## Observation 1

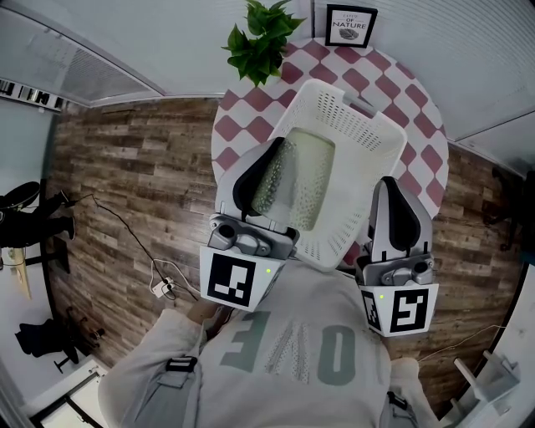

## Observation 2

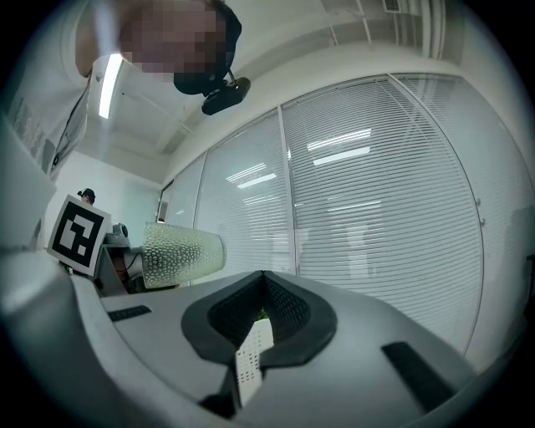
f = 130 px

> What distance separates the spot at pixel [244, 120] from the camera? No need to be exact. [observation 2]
Roughly 126 cm.
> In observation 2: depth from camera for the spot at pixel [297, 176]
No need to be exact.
Depth: 76 cm.
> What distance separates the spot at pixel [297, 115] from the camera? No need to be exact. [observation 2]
Looks like 89 cm.
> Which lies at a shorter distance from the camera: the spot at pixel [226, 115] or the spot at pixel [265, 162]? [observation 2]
I'd say the spot at pixel [265, 162].
